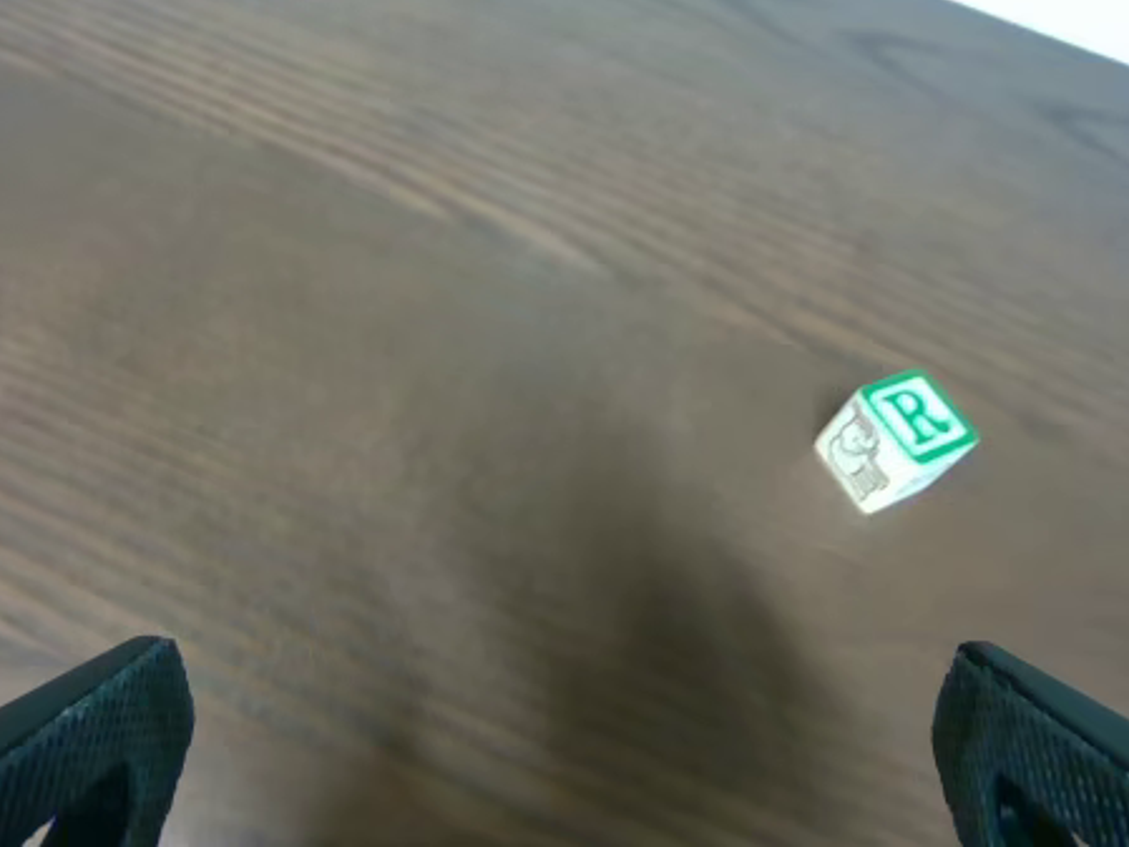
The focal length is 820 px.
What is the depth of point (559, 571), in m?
0.23
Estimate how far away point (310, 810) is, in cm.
18.2
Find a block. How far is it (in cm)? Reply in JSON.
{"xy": [898, 433], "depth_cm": 24.5}
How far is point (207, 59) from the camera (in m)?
0.33
